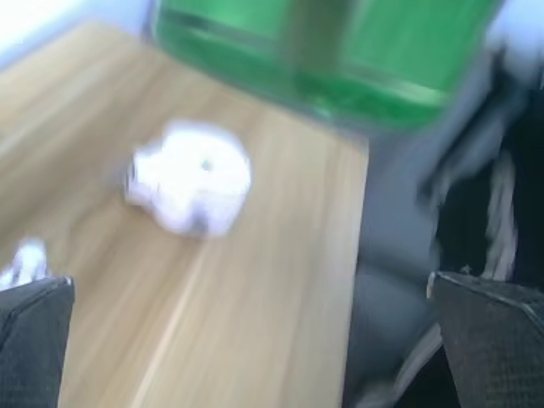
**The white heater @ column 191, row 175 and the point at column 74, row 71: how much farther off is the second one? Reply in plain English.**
Relative to the white heater @ column 191, row 175, the point at column 74, row 71 is further back by 4.2 inches.

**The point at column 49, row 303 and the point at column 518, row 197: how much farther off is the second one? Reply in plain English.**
Relative to the point at column 49, row 303, the point at column 518, row 197 is further back by 31.7 inches.

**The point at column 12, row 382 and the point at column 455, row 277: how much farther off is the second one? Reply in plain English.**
Relative to the point at column 12, row 382, the point at column 455, row 277 is further back by 1.5 inches.

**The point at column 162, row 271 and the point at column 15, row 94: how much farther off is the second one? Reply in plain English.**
Relative to the point at column 162, row 271, the point at column 15, row 94 is further back by 2.1 inches.

